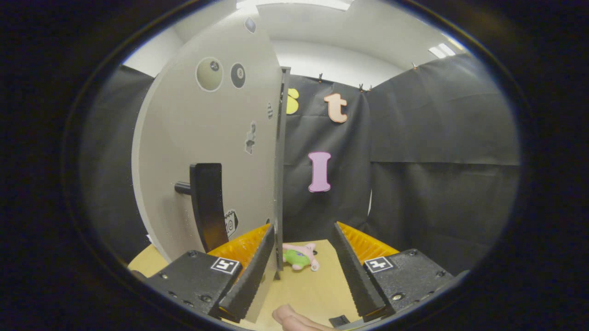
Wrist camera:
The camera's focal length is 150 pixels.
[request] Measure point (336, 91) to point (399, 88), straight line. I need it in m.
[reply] 0.496
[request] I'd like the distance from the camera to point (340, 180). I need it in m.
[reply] 0.972
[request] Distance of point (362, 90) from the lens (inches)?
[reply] 39.5
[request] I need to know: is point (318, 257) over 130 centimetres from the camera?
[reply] no
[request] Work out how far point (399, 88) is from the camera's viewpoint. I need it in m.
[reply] 0.661
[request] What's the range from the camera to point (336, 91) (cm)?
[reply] 97.6
